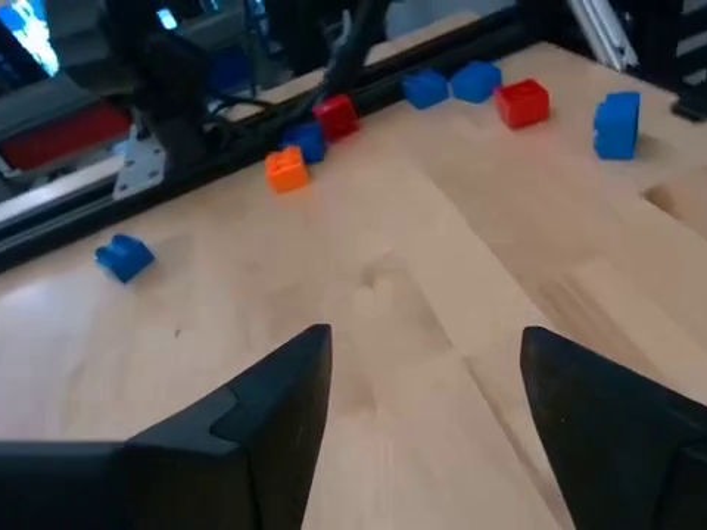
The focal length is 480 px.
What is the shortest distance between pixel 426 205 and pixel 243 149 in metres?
0.210

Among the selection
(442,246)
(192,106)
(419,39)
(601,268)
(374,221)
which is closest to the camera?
(601,268)

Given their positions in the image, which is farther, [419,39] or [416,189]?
[419,39]

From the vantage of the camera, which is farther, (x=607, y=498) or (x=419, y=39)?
(x=419, y=39)

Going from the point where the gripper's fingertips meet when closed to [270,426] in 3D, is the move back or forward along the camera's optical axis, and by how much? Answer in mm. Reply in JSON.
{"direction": "back", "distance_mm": 43}

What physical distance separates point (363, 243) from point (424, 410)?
13.5 centimetres

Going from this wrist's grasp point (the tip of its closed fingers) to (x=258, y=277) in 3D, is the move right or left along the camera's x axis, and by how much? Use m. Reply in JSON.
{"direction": "left", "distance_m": 0.082}

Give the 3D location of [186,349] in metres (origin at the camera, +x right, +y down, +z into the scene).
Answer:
(-0.103, 0.053, 0.303)

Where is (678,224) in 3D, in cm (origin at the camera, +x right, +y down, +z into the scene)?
(17.5, -2.2, 24.4)

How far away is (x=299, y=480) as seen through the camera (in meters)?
0.079

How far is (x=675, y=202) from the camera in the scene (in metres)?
0.256

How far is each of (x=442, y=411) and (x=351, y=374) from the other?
0.053 m

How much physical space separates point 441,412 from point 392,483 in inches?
1.47

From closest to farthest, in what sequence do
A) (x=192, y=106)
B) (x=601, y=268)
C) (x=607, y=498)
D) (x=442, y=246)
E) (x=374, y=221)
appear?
1. (x=607, y=498)
2. (x=601, y=268)
3. (x=442, y=246)
4. (x=374, y=221)
5. (x=192, y=106)

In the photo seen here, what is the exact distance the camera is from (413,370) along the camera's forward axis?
235mm

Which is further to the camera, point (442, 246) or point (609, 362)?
point (442, 246)

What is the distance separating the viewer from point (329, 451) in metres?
0.219

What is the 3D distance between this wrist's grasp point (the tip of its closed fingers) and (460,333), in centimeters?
13.9

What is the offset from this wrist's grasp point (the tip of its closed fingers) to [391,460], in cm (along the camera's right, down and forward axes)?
(-0.1, 6.5, 9.7)

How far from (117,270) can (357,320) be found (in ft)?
0.698

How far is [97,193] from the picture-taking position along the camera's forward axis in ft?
1.612

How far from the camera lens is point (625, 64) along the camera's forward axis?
0.377m

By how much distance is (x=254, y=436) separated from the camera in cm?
6.2

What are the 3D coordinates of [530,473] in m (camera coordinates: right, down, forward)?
(0.070, 0.082, 0.182)

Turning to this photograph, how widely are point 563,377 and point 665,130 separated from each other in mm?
298

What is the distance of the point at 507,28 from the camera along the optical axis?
0.463 m

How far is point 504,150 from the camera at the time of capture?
0.346m
